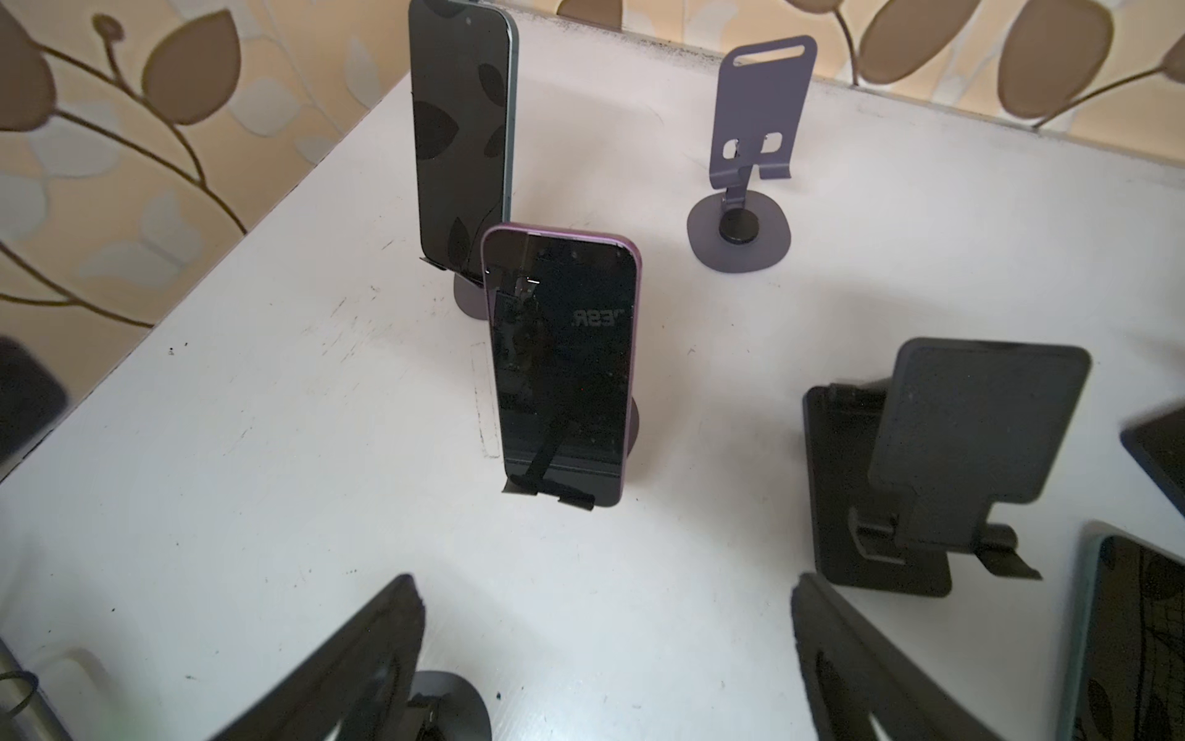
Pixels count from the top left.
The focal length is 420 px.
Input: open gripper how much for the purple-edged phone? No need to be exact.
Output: 3in
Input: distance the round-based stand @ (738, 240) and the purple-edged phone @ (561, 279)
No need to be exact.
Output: 8in
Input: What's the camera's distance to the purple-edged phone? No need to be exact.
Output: 7in
